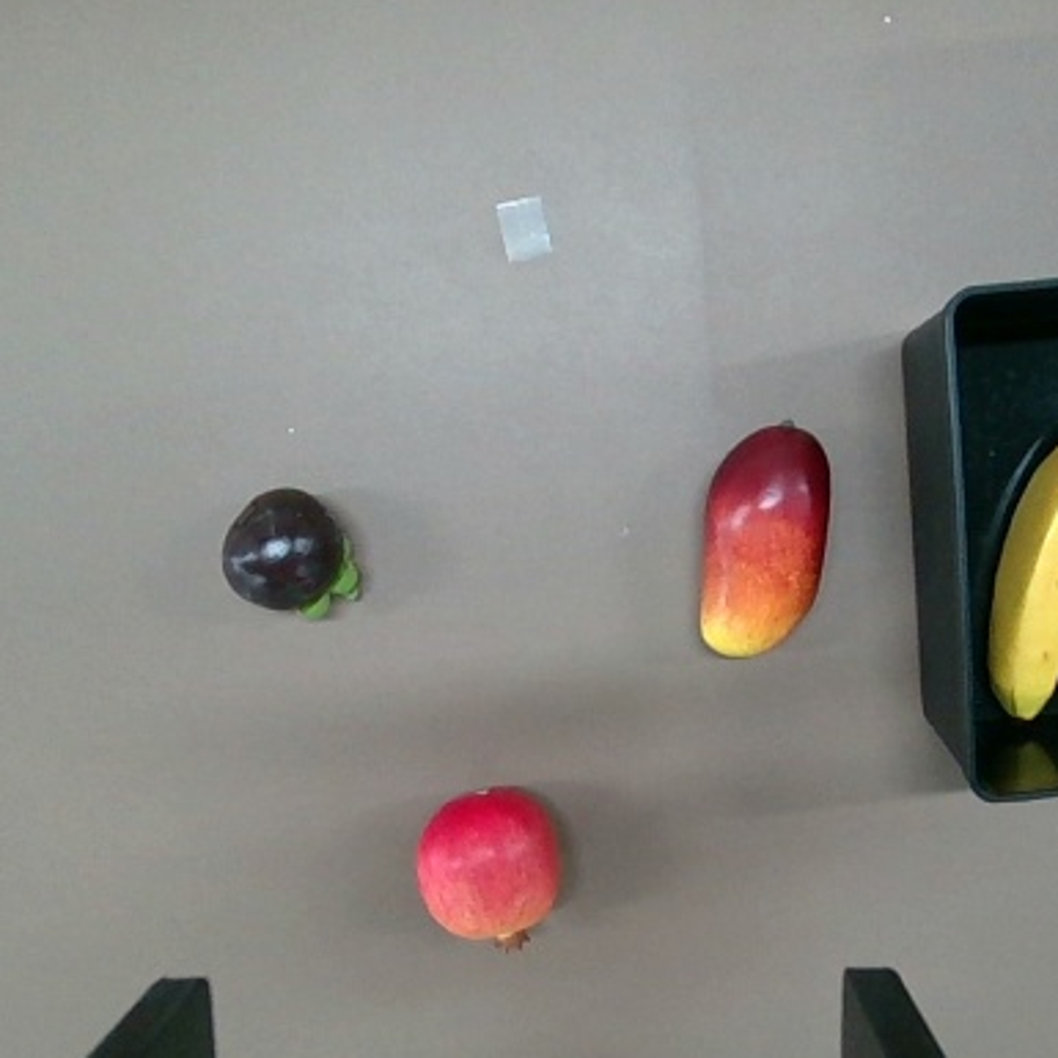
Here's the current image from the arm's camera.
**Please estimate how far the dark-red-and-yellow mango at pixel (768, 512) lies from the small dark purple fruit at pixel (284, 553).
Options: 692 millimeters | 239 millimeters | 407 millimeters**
239 millimeters

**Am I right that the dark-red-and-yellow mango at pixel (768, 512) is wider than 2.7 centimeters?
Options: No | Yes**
Yes

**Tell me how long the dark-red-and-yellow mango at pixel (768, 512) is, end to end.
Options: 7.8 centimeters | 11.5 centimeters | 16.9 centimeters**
11.5 centimeters

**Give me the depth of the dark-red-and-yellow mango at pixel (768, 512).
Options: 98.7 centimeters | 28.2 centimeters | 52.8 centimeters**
52.8 centimeters

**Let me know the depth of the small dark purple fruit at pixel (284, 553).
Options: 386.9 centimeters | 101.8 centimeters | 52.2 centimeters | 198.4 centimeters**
52.2 centimeters

